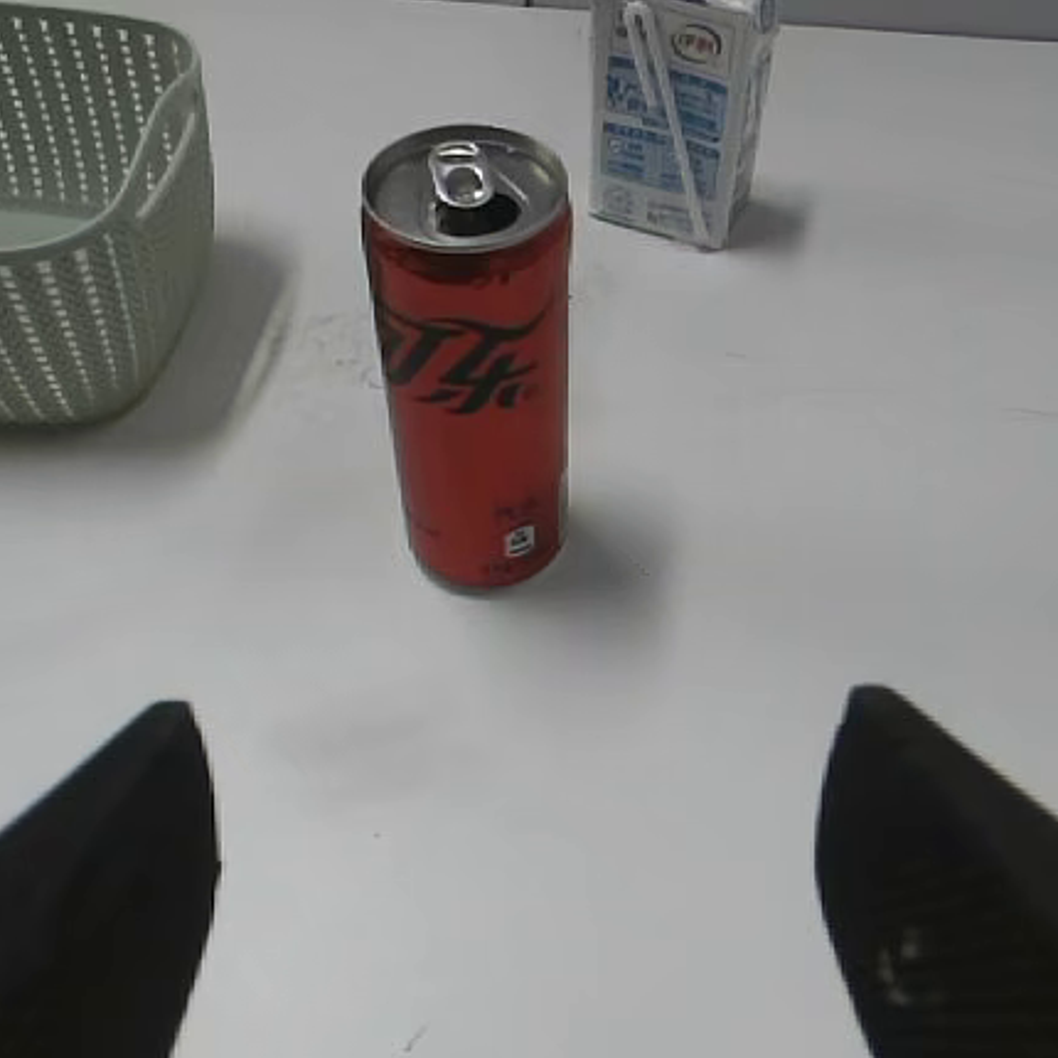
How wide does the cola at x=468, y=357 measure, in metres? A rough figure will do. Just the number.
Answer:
0.06
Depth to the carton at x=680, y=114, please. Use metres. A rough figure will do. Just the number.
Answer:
0.50
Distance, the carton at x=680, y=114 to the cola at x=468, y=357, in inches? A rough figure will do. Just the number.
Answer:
8
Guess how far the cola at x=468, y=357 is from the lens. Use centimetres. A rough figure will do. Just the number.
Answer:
34
